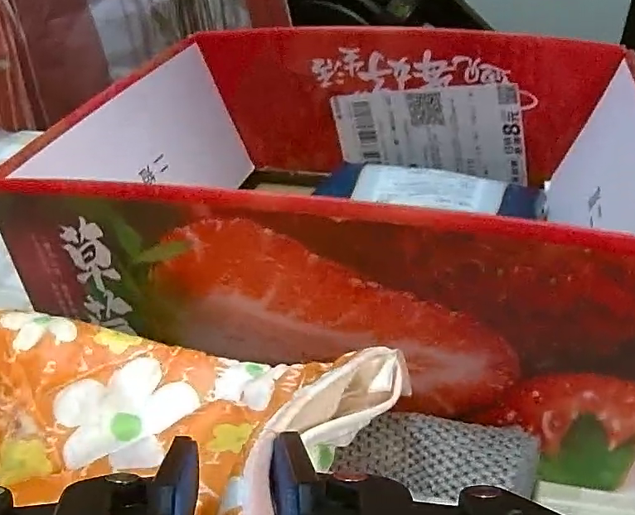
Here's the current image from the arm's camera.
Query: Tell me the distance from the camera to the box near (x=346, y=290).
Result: 0.224 m
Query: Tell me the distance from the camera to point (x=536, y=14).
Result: 1.155 m
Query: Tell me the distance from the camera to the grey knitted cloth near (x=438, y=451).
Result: 0.223 m
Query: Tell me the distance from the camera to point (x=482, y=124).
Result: 0.396 m
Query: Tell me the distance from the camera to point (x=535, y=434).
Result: 0.233 m
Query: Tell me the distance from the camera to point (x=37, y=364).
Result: 0.190 m
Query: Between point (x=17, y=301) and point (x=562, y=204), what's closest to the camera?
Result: Point (x=562, y=204)
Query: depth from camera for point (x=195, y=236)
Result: 0.234 m
